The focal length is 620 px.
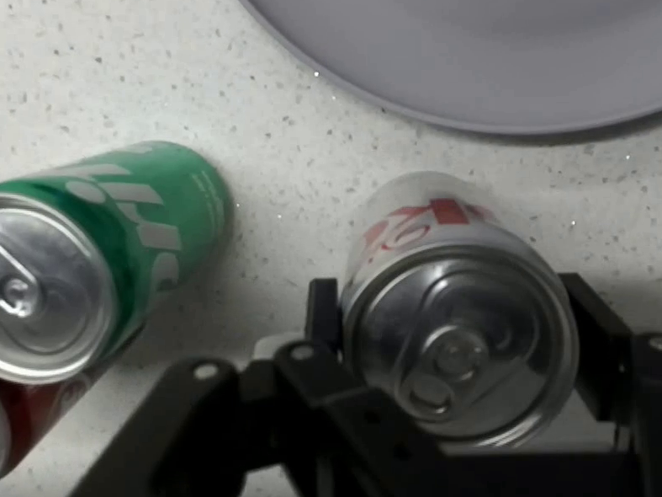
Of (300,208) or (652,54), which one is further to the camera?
(300,208)

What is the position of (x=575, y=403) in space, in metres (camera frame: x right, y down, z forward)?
(0.104, 0.066, 0.262)

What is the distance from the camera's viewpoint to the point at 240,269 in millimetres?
265

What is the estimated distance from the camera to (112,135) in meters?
0.254

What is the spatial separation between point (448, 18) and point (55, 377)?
0.574ft

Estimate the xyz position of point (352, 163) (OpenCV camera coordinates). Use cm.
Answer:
(0.8, -3.4, 24.6)

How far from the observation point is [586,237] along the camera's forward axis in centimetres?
24.3

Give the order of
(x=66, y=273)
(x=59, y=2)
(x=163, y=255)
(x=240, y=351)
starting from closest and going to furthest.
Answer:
(x=66, y=273)
(x=163, y=255)
(x=59, y=2)
(x=240, y=351)

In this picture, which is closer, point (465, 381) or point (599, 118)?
point (465, 381)

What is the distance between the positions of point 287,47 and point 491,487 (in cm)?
17.7

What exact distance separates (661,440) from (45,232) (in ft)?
0.472

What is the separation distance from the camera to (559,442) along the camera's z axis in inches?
10.56

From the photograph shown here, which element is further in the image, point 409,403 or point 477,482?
point 409,403

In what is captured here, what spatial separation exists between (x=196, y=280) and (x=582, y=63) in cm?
17.5

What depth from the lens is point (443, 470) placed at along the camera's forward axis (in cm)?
8.4

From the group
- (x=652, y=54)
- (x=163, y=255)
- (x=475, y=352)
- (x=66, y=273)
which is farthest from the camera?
(x=652, y=54)

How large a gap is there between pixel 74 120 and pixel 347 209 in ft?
0.388

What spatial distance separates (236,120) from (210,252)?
5.4 cm

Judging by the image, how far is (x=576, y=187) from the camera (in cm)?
23.8

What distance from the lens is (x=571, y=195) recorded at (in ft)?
0.784

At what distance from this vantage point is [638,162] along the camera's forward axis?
0.232 meters

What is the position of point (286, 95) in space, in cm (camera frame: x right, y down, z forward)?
(-1.7, -6.0, 24.1)

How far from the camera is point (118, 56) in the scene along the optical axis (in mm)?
245
